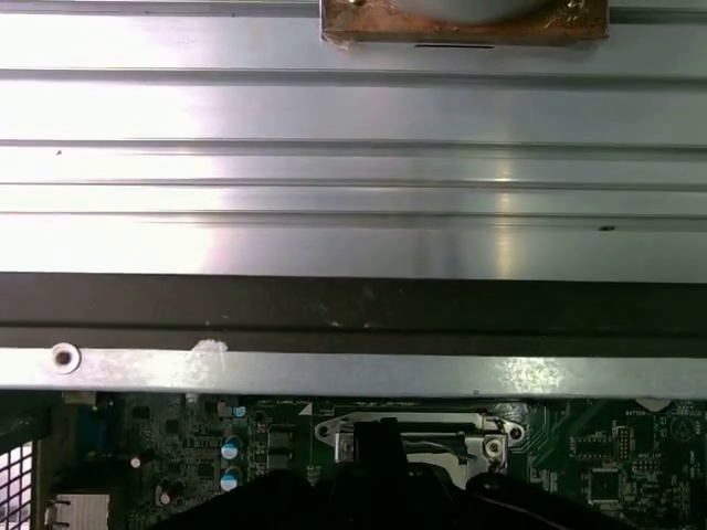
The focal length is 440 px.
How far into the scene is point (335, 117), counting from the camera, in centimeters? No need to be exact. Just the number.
24

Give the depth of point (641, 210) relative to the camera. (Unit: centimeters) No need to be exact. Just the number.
25

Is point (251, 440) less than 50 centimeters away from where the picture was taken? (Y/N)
Y

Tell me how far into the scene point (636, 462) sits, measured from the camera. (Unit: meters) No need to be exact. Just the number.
0.22

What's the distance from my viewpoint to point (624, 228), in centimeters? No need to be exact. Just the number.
25

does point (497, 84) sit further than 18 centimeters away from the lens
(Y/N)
Y

